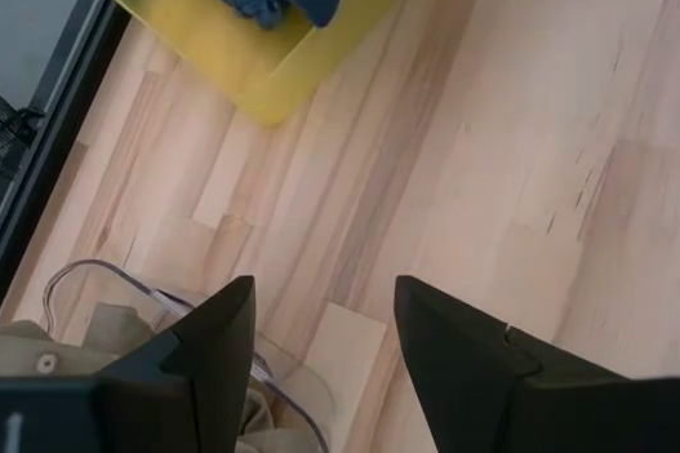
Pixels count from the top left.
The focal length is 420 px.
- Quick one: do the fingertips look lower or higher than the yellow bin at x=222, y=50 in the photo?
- The fingertips are lower in the photo.
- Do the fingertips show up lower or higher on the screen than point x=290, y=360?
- In the picture, the fingertips appear higher than point x=290, y=360.
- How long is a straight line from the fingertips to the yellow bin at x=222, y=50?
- From the end effector fingertips to the yellow bin it is 28.4 centimetres.
